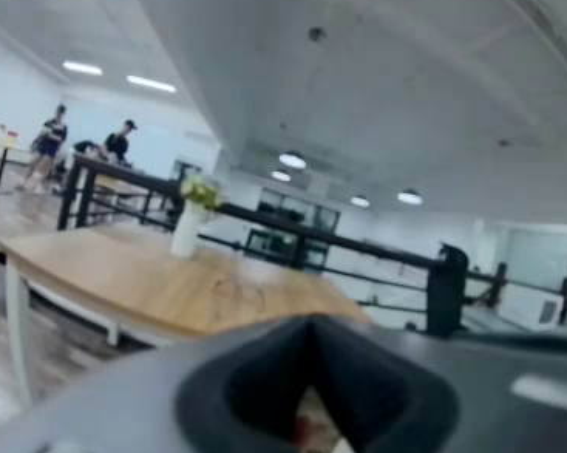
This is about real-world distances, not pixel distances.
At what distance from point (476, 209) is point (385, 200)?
8.873 ft

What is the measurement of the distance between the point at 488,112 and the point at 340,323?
4782 millimetres

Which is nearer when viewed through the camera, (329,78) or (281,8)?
(281,8)

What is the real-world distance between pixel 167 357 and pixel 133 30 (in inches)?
203.18

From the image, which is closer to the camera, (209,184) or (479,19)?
(209,184)

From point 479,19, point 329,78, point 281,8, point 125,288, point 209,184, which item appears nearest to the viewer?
point 125,288

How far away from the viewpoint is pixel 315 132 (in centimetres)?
514.4

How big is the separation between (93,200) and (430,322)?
2112mm

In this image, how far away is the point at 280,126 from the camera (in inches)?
206.22

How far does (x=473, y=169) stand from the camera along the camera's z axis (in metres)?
4.445

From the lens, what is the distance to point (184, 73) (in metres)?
2.132

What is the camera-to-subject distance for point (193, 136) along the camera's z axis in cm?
514.6

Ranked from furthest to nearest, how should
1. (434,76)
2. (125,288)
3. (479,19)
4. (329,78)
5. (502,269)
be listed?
(502,269)
(329,78)
(434,76)
(479,19)
(125,288)

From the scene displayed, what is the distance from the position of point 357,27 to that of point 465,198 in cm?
517.9

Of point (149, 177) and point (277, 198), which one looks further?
point (277, 198)

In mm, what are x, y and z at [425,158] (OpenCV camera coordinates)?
(3468, -1618, 4900)

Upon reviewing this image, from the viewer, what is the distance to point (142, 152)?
4.846 metres

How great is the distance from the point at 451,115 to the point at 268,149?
4725mm

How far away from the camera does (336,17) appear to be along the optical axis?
2.200 metres

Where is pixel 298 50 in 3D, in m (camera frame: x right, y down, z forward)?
(0.188, -2.646, 2.915)

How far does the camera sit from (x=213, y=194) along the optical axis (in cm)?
96.6

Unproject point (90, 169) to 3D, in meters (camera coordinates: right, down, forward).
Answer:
(-1.222, -0.324, 1.225)

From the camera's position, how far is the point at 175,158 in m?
5.097
